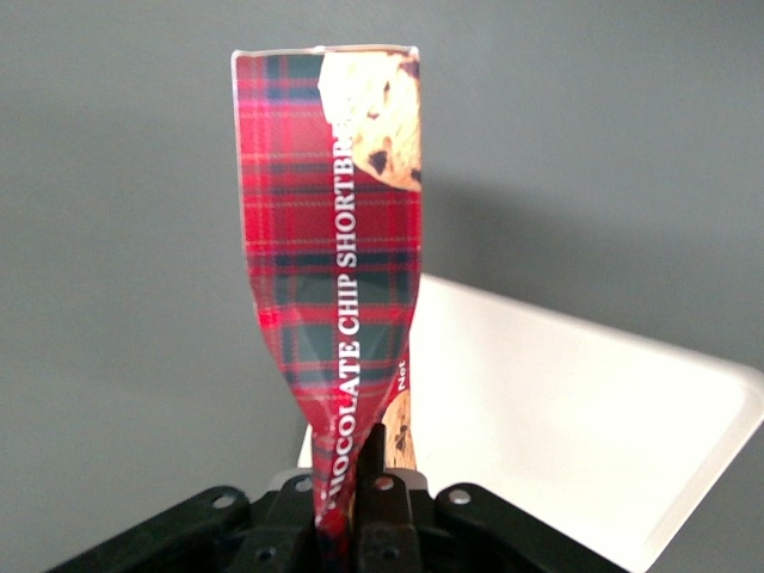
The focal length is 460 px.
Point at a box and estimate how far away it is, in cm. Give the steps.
Position in the image: (334, 273)
Edges: (324, 48), (348, 514)
Size in the image = √((348 - 324)² + (514 - 48)²) = 467 px
Physical size ≈ 10.3 cm
Depth = focal length × physical size / size in the image = 460 × 10.3 / 467 = 10.1 cm
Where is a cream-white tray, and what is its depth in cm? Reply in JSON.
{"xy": [572, 419], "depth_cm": 42.1}
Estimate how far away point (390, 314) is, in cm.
10.3
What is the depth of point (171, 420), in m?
0.484
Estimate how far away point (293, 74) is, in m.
0.096
